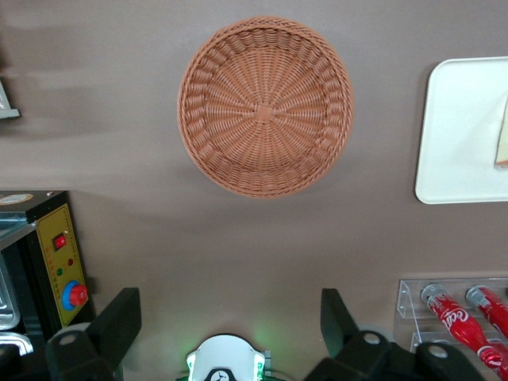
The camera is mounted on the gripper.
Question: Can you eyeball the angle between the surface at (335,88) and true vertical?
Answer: 38°

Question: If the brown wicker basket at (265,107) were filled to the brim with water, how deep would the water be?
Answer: 4.3 cm

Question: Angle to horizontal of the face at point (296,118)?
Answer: 1°

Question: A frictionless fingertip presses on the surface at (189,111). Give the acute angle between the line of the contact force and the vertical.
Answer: 52°

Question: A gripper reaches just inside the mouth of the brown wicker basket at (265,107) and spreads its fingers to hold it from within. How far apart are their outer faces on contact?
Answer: 28.0 cm

